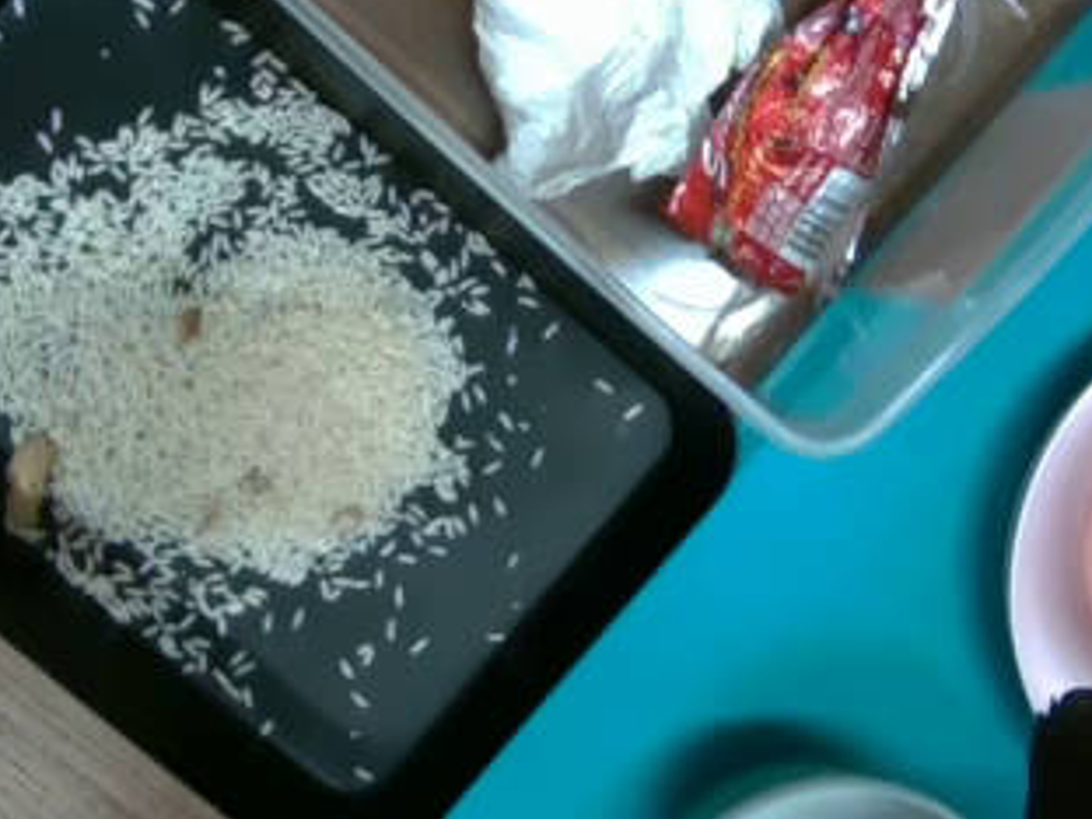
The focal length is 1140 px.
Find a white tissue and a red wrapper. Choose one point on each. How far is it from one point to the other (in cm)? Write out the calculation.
White tissue: pixel (624, 1), depth ≈ 31.0 cm
Red wrapper: pixel (775, 190), depth ≈ 32.8 cm
Offset across the image ≈ 6.7 cm
Depth offset = 32.8 - 31.0 = 1.8 cm
Straight-line distance = √(offset across the image² + depth offset²) = √(6.7² + 1.8²) = 6.9 cm
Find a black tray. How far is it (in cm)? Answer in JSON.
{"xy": [337, 817], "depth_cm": 35.7}
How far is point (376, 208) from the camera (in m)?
0.358
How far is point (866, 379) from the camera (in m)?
0.311
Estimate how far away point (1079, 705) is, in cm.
9.0
